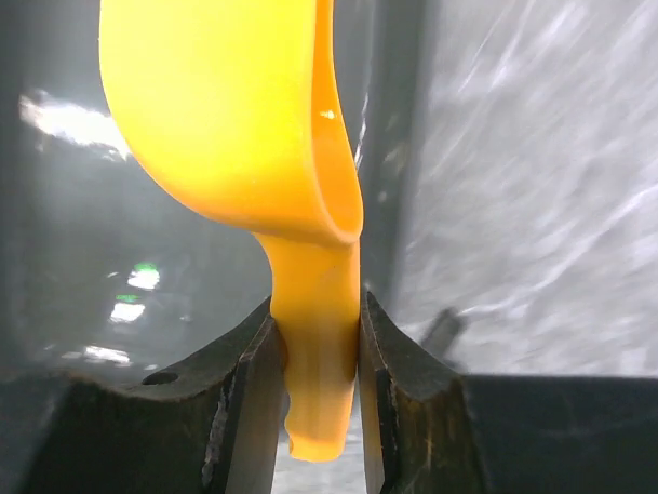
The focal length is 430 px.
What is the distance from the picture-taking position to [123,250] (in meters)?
0.285

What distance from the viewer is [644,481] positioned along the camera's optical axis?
1.13 inches

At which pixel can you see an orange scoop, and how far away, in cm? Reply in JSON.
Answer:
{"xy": [231, 107], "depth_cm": 7.4}

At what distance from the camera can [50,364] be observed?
0.933 feet

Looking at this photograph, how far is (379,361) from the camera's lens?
0.274ft

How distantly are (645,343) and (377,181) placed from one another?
1.039 ft

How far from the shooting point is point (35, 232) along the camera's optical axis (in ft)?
0.894

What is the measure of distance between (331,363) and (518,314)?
289 mm

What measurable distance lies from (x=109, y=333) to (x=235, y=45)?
27.4cm

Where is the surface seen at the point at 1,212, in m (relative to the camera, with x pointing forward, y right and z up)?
(0.260, -0.200, 0.021)

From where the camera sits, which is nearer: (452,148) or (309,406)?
(309,406)

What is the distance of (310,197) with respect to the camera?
0.083 metres

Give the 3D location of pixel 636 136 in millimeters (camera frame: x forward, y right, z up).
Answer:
(365, 271, 97)

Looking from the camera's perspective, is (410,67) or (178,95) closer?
(178,95)

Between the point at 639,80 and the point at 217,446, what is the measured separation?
1.458ft

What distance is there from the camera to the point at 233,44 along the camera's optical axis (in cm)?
7.1

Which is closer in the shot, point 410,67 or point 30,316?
point 30,316

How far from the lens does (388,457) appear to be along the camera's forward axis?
0.061 metres
